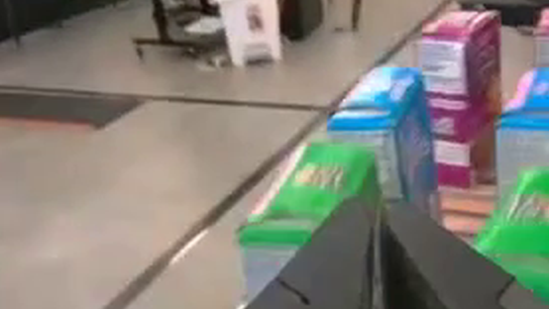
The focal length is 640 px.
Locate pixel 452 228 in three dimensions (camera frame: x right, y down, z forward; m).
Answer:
(0.123, 0.051, 0.437)

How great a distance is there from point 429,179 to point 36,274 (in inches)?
86.75

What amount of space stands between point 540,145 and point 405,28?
13.567 feet

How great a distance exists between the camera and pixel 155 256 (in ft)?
7.607

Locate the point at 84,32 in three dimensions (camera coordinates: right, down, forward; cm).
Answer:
(-155.7, -100.9, 533.9)

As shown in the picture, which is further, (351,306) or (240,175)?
(240,175)

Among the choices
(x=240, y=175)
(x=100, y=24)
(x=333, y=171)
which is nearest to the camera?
(x=333, y=171)

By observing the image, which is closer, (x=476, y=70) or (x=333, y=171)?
(x=333, y=171)

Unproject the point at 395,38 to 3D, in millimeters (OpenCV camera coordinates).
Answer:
(795, -760, 4128)

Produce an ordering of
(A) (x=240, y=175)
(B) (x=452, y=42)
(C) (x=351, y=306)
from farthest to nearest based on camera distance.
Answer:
(A) (x=240, y=175), (B) (x=452, y=42), (C) (x=351, y=306)

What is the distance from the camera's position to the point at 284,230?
238 mm

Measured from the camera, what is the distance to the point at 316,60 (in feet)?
13.077

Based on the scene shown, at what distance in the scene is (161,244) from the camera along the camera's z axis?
7.813 ft

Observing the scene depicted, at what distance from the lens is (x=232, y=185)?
270.7 centimetres

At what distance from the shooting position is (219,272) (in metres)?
2.172

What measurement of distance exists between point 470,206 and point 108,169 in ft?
8.923

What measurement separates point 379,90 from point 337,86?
323.0 cm

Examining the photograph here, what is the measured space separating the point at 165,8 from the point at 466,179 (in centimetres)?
458.3

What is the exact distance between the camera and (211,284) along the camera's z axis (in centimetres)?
212.2

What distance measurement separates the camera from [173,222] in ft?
8.254

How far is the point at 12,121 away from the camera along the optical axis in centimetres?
377.0

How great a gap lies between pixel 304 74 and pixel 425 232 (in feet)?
12.265

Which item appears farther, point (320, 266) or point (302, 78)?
point (302, 78)
